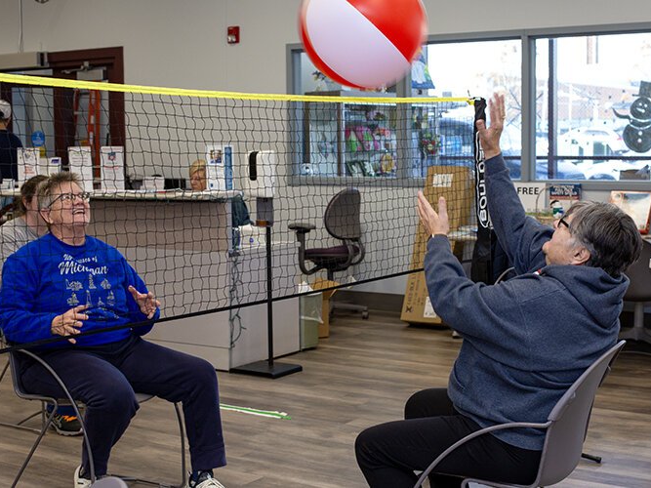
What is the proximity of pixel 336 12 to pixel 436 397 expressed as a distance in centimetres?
142

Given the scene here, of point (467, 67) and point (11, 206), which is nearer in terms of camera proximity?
point (11, 206)

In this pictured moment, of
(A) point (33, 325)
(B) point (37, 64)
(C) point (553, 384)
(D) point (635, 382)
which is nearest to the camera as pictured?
(C) point (553, 384)

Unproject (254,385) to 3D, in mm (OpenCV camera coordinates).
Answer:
(-405, 801, 5513)

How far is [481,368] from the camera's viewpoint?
8.65ft

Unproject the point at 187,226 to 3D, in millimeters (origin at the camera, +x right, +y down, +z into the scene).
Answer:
(-831, -103, 5866)

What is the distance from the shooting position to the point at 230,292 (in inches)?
227

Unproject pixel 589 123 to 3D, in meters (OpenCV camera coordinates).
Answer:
(1.99, -0.91, 7.30)

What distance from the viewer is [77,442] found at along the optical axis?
14.8ft

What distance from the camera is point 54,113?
32.8 ft

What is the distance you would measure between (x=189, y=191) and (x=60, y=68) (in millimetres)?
4478

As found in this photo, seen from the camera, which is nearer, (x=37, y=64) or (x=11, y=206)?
(x=11, y=206)

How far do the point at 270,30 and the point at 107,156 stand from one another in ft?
10.3

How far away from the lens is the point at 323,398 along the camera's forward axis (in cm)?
520

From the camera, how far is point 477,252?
5048 millimetres

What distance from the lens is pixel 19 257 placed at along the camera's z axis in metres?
3.55

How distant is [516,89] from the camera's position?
24.7 ft

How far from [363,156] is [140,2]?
2.76 metres

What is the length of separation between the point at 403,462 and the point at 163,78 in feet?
22.6

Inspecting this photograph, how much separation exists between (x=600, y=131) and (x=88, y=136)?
4.95m

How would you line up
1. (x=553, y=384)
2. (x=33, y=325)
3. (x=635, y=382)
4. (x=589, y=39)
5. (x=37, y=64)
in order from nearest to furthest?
(x=553, y=384) < (x=33, y=325) < (x=635, y=382) < (x=589, y=39) < (x=37, y=64)

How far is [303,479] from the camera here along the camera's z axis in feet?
12.9
